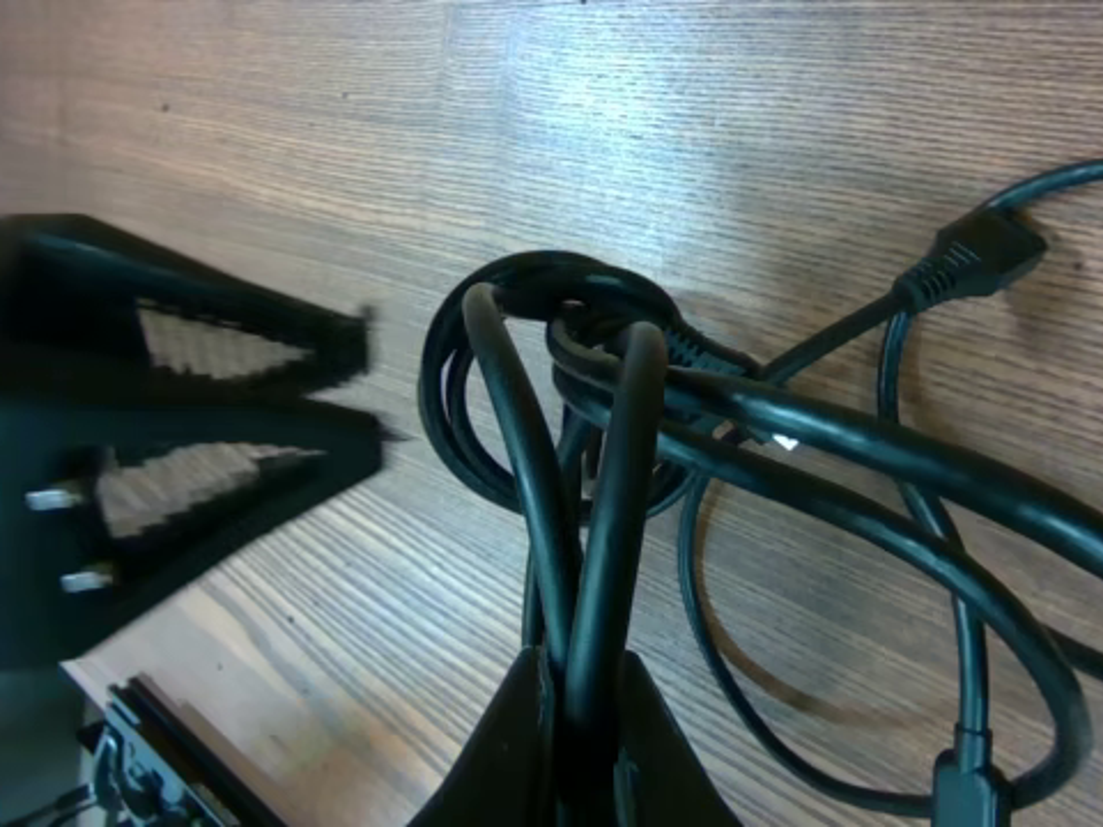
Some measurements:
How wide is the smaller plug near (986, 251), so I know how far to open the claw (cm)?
2.2 cm

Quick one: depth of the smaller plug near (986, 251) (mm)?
193 mm

